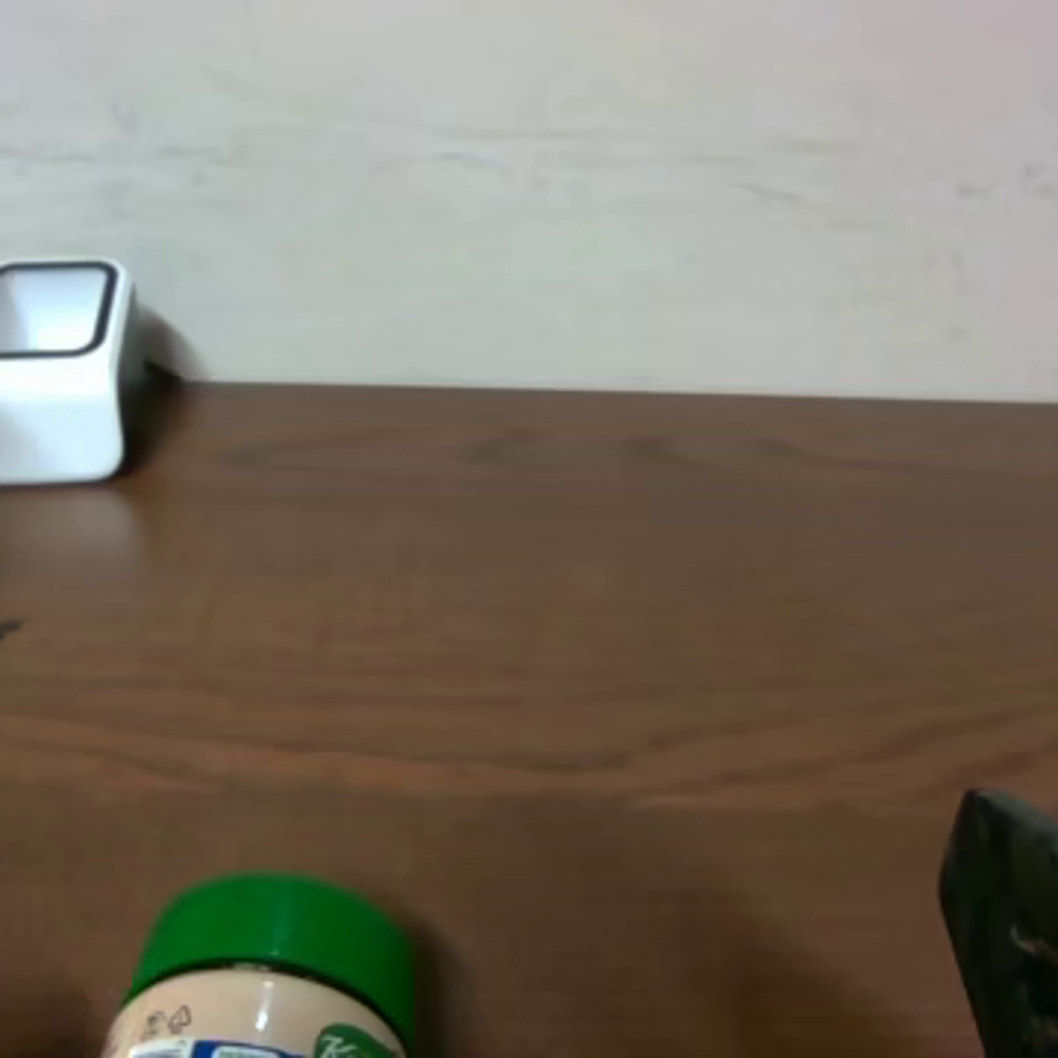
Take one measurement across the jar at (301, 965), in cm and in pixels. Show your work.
Physical size ≈ 6.0 cm
Endpoints: (139, 965), (412, 965)
Apparent size = 412 − 139 = 273 px
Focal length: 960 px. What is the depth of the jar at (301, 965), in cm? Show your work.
Depth = focal length × physical size ÷ apparent size = 960 × 6.0 ÷ 273 = 21.1 cm
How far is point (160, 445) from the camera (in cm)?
54.7
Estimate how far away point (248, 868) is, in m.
0.297
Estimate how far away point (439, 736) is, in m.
0.348
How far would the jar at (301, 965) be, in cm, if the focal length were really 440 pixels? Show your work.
Depth = focal length × physical size ÷ apparent size = 440 × 6.0 ÷ 273 = 9.7 cm
